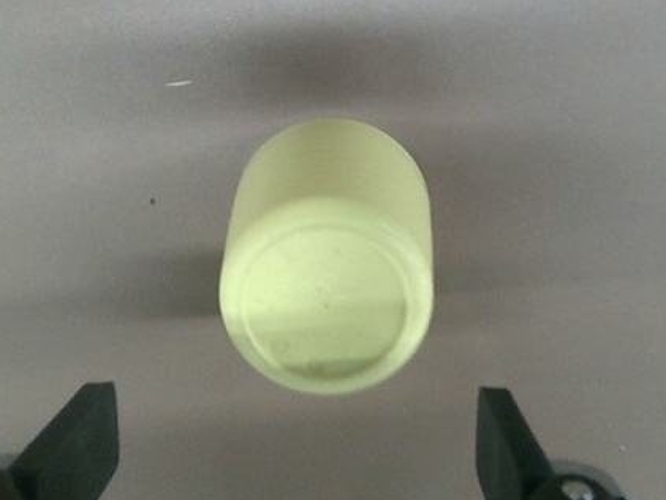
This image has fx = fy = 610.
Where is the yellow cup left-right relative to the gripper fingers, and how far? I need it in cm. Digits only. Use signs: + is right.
+0.7
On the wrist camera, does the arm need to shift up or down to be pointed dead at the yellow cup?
up
